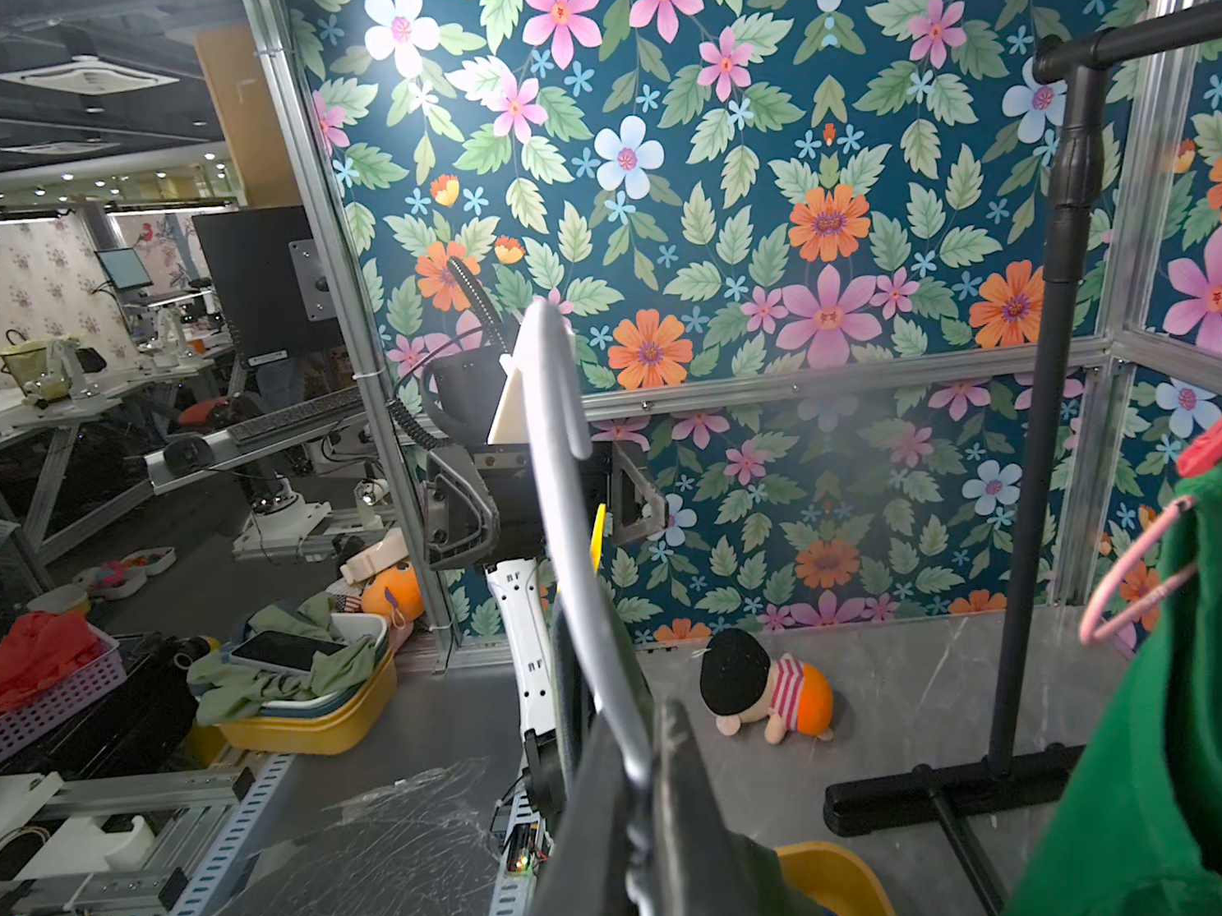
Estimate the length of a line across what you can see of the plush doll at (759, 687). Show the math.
Physical size: about 16.8 cm
Edge pixels: (700, 675), (832, 702)
Size in pixels = sqrt((832 - 700)^2 + (702 - 675)^2) = 135 px
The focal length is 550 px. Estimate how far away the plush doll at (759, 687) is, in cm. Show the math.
Depth = focal length * physical size / size in pixels = 550 * 16.8 / 135 = 68.4 cm
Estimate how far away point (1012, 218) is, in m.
0.707
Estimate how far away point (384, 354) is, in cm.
79.7
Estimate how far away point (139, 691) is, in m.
1.267
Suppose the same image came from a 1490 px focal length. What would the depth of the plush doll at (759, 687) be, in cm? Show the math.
Depth = focal length * physical size / size in pixels = 1490 * 16.8 / 135 = 185.4 cm
